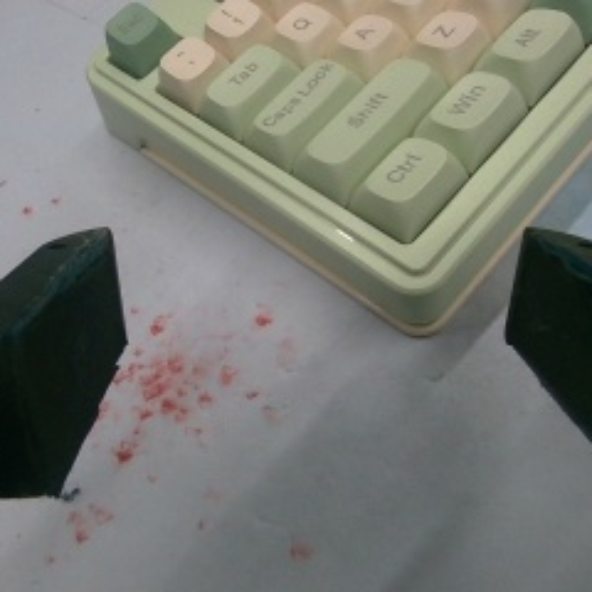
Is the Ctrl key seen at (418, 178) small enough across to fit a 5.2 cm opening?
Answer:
yes
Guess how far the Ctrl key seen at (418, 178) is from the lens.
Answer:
Estimated at 11.7 cm.
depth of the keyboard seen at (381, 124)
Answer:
That's 12.6 cm.
